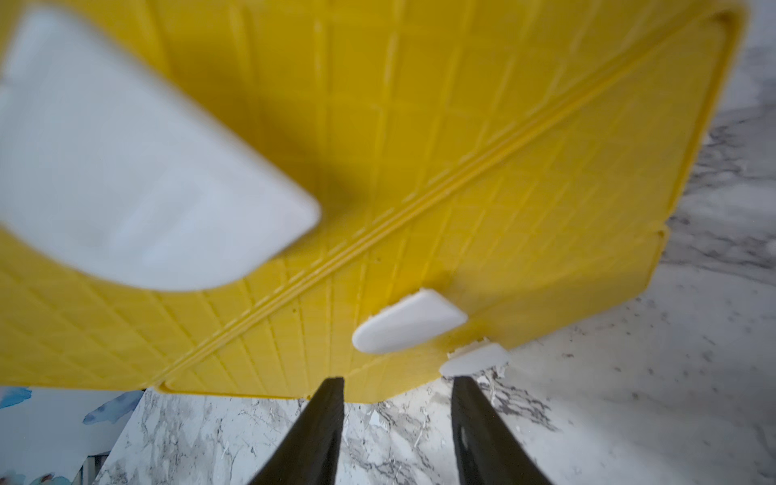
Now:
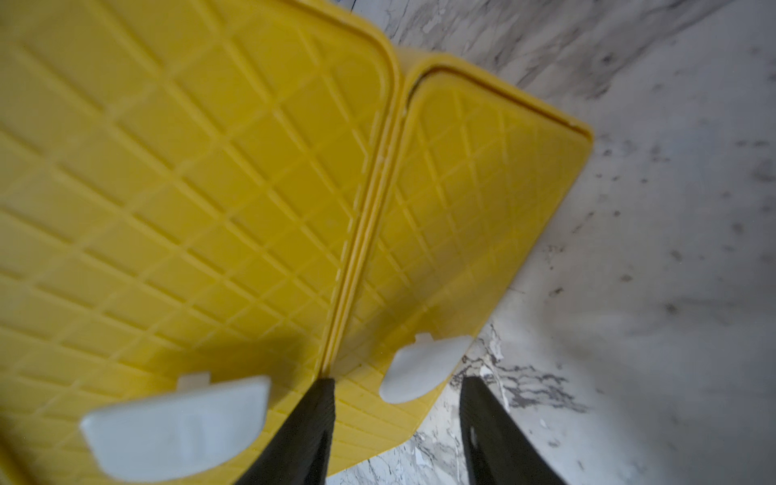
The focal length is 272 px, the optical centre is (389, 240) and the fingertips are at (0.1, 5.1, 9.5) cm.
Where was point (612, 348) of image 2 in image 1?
[589, 402]
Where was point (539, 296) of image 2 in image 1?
[554, 353]
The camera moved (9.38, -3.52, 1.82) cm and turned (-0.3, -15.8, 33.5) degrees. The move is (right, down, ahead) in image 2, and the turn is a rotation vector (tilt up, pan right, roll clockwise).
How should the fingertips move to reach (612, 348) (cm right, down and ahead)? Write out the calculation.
Same point in image 1: (589, 402)
Lens distortion: small
Corrected for the turn = (589, 402) rotated by (0.3, 15.8, -33.5) degrees = (824, 245)
Disparity in x = 824 - 612 = 212 px
Pixels from centre = 824 - 389 = 435 px
Depth = (focal length * move right - pixels from centre * move ahead) / disparity = (272 * 9.38 - 435 * 1.82) / 212 = (2551.36 - 791.7) / 212 = 1759.66 / 212 = 8.3 cm
Right of the camera: about 6.8 cm
Down from the camera: about 3.1 cm
Offset = (right, down, depth) - fingertips = (6.8, 3.1, 8.3) - (0.1, 5.1, 9.5) = (6.7, -2.0, -1.2) cm
Between the fingers? no
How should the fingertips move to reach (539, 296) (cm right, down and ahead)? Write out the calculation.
Same point in image 1: (554, 353)
Lens distortion: small
Corrected for the turn = (554, 353) rotated by (0.3, 15.8, -33.5) degrees = (728, 217)
Disparity in x = 728 - 539 = 189 px
Pixels from centre = 728 - 389 = 339 px
Depth = (focal length * move right - pixels from centre * move ahead) / disparity = (272 * 9.38 - 339 * 1.82) / 189 = (2551.36 - 616.98) / 189 = 1934.38 / 189 = 10.2 cm
Right of the camera: about 5.6 cm
Down from the camera: about 1.9 cm
Offset = (right, down, depth) - fingertips = (5.6, 1.9, 10.2) - (0.1, 5.1, 9.5) = (5.5, -3.2, 0.7) cm
Between the fingers? no
